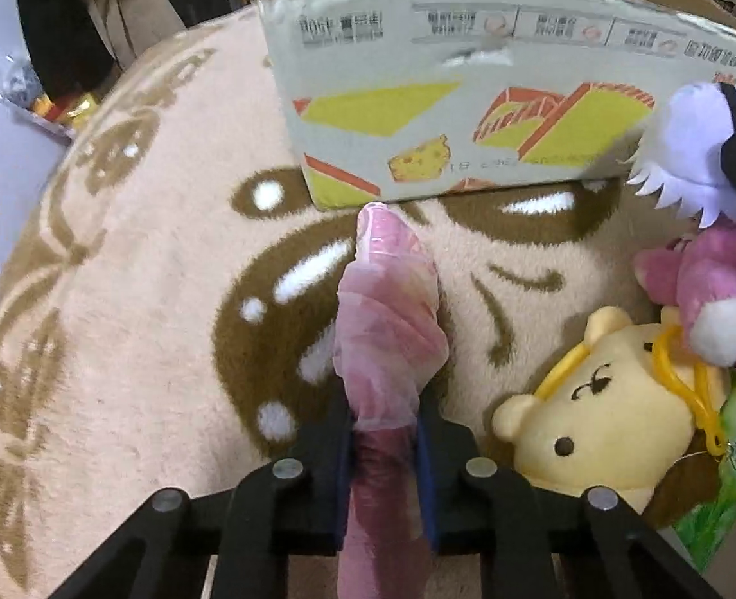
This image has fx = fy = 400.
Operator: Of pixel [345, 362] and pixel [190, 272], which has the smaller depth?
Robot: pixel [345, 362]
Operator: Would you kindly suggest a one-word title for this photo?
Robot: Gripping
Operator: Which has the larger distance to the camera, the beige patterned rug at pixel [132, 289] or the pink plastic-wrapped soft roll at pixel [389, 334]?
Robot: the beige patterned rug
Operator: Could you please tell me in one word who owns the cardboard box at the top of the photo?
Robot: Unknown
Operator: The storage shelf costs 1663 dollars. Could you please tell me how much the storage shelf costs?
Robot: The storage shelf costs 1663 dollars.
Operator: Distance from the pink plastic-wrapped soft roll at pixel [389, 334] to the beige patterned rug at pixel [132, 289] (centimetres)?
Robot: around 16.4 cm
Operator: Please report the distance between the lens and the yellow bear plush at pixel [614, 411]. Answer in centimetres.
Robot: around 10.3 cm
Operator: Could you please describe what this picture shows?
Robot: A black gripper is around a long pink item wrapped in thin plastic, above a beige and brown fuzzy fabric with a printed box and some plush toys nearby.
